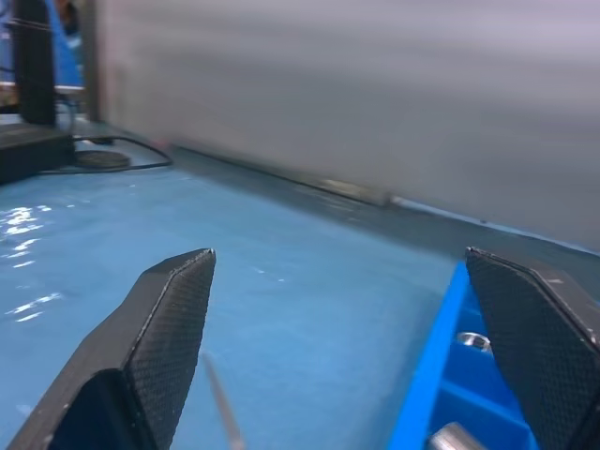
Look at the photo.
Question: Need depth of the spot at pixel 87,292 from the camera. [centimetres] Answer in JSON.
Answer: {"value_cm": 31.0}

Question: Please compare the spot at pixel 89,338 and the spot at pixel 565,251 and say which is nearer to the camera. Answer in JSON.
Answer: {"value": "spot at pixel 89,338"}

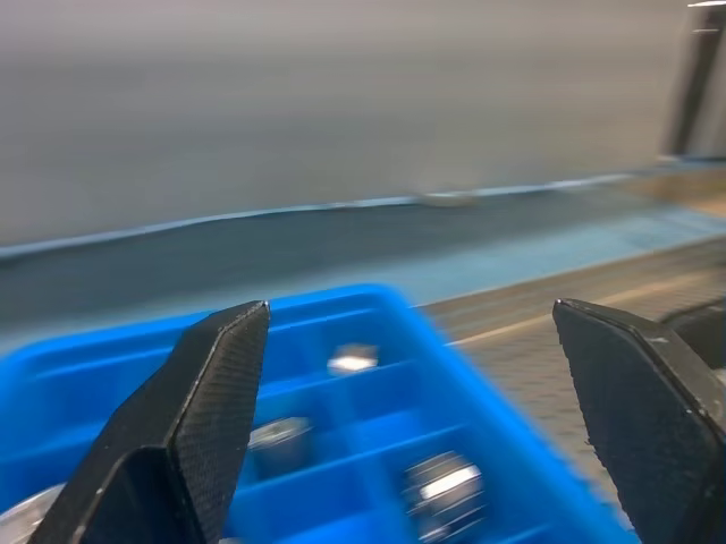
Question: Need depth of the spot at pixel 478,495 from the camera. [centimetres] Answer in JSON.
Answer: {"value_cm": 18.7}

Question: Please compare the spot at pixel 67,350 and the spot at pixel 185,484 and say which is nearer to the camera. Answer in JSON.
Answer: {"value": "spot at pixel 185,484"}

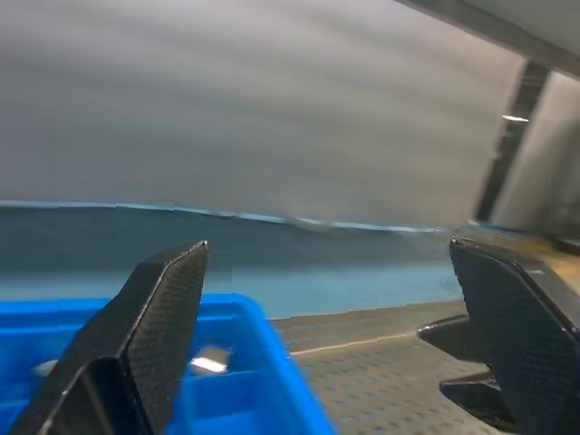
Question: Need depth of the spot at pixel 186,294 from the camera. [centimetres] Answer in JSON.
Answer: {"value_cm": 8.6}

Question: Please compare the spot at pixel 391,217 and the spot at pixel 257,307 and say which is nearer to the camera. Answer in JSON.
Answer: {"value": "spot at pixel 257,307"}

